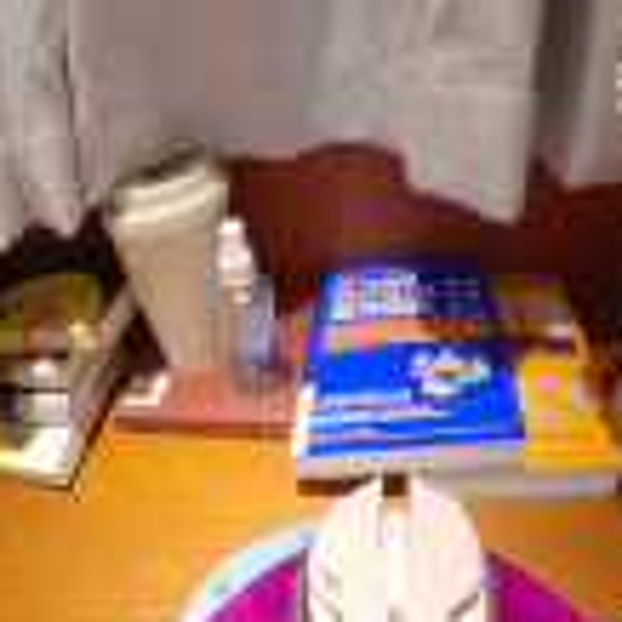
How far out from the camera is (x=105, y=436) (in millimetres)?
385

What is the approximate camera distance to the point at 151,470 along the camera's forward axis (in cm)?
35.4

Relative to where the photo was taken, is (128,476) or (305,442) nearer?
(305,442)

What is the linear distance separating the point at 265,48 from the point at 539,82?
0.180 metres

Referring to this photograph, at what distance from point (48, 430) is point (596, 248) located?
506mm

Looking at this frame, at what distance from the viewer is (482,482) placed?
11.55 inches

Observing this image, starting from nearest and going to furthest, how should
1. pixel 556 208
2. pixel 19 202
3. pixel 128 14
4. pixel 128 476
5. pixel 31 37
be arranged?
pixel 31 37 → pixel 128 14 → pixel 19 202 → pixel 128 476 → pixel 556 208

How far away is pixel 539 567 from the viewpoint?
0.840 feet

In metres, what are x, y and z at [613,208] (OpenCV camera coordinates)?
(0.266, -0.100, 0.383)

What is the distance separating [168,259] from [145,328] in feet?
0.532

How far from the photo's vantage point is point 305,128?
347mm

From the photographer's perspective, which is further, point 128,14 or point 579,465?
point 579,465

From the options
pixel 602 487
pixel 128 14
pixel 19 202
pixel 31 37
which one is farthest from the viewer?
pixel 602 487

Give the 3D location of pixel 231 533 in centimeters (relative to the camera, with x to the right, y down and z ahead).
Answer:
(-5.7, 14.5, 30.6)

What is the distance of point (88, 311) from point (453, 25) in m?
0.316

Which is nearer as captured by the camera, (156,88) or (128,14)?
(128,14)

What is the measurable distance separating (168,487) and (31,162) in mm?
240

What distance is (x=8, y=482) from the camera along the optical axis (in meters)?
0.354

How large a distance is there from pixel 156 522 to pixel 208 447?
0.072 metres

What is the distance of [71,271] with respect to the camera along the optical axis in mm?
428

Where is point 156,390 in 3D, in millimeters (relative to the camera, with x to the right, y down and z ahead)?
(-126, 61, 389)

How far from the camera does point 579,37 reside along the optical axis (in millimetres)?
233

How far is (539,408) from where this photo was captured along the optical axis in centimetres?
31.3
